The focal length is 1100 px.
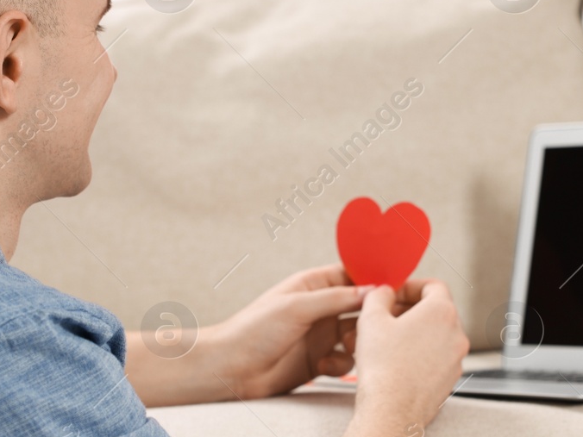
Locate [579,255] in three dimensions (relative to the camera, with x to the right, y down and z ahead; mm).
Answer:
(349, 45, 1319)

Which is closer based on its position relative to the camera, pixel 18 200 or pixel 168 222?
pixel 18 200

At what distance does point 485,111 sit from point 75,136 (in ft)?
2.56

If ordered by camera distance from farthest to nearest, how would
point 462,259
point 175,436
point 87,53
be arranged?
point 462,259 > point 175,436 > point 87,53

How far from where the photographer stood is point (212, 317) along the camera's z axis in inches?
54.3

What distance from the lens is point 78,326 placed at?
0.61 m

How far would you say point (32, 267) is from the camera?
140 centimetres

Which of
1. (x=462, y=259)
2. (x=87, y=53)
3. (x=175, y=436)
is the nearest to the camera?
(x=87, y=53)

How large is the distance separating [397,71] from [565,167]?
0.25 metres

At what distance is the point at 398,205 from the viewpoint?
3.91 feet

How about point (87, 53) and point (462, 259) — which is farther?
point (462, 259)

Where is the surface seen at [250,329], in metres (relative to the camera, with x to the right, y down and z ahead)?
(-0.04, 0.11, 1.12)

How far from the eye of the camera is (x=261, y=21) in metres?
1.52

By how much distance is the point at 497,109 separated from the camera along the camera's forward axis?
1418mm

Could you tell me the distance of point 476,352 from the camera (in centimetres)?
143

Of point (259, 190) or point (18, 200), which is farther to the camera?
point (259, 190)

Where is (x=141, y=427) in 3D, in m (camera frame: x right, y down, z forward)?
(-0.08, 0.11, 0.61)

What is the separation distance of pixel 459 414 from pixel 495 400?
0.33 ft

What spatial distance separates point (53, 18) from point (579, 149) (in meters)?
0.81

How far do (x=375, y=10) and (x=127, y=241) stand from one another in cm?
45

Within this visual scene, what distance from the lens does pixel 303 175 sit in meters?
1.40

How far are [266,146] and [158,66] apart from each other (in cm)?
19

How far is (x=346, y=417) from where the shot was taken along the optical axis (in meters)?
1.02
